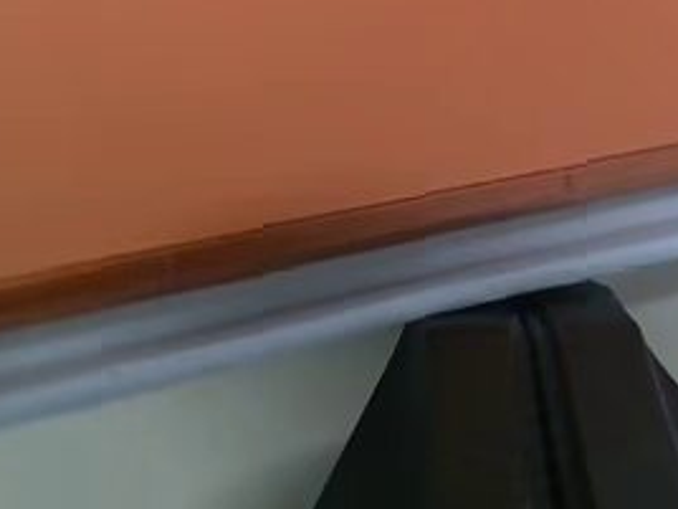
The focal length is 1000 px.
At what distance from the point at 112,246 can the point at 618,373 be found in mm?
39

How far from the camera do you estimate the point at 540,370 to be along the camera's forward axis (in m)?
0.072

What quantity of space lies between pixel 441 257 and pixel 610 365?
0.055 feet

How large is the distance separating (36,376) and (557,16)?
50mm

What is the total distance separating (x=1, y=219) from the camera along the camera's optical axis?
2.95 inches

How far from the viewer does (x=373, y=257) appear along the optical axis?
0.080 m

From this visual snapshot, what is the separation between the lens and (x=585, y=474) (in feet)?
0.208

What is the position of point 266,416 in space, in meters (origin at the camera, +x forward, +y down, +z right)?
(0.088, 0.014, -0.006)

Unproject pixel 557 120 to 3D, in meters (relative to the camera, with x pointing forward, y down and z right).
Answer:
(0.084, -0.011, 0.019)

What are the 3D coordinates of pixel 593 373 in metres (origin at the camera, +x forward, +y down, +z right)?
(0.070, 0.008, 0.018)

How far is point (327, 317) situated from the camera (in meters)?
0.078

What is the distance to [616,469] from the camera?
63 mm

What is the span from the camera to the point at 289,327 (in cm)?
7.8

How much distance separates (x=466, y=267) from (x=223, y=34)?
27 mm

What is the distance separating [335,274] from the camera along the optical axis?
0.079m

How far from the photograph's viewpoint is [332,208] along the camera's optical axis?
80mm

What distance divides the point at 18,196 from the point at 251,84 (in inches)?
0.75
